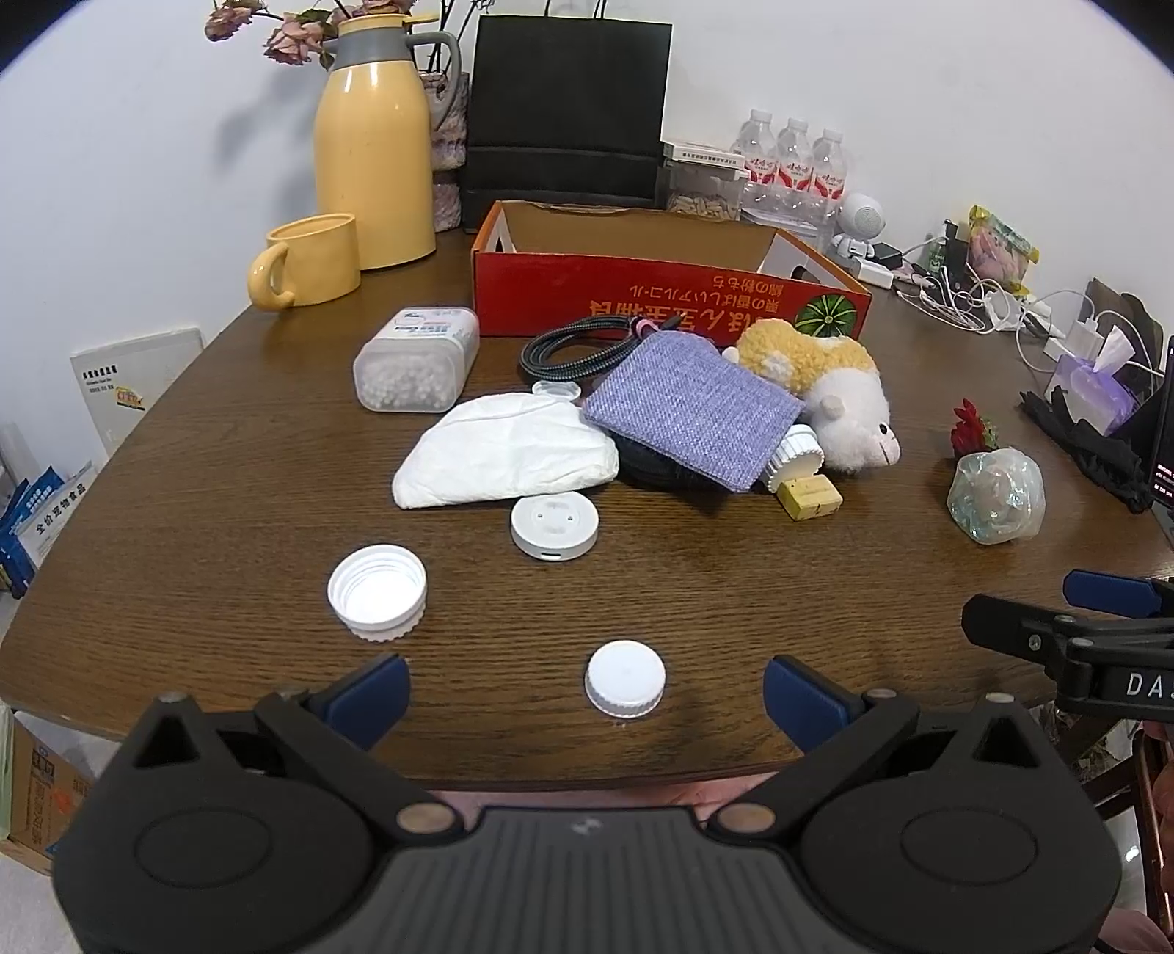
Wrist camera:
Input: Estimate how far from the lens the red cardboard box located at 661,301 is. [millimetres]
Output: Somewhere near 387 mm.
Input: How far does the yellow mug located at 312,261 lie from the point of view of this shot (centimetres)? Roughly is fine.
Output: Estimated at 43 cm.
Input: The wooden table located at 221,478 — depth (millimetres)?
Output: Around 269 mm.
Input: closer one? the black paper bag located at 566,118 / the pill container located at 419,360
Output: That would be the pill container.
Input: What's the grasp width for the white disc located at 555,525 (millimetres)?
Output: 40 mm
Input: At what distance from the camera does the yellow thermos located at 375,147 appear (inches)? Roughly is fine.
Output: I'd say 17 in.
